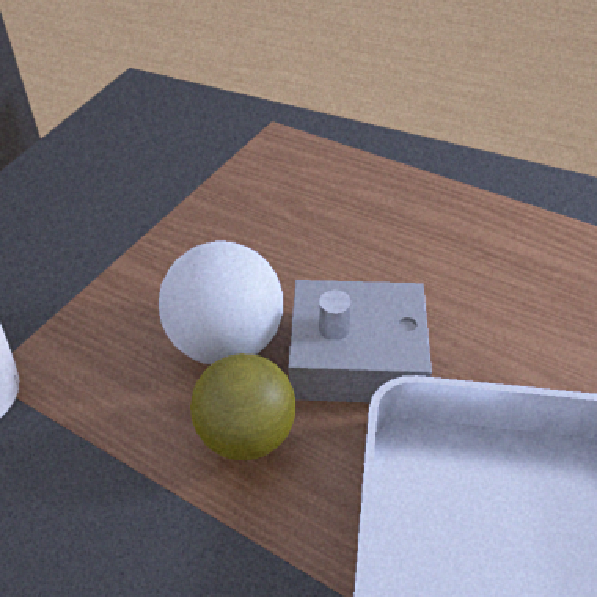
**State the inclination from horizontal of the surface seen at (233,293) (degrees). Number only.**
37

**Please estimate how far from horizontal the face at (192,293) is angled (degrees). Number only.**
38

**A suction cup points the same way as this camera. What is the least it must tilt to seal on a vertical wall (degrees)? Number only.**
47

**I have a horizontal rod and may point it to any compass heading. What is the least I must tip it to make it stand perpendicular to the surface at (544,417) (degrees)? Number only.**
0

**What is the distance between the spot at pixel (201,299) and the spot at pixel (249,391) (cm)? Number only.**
6

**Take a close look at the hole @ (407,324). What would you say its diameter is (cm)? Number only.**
1

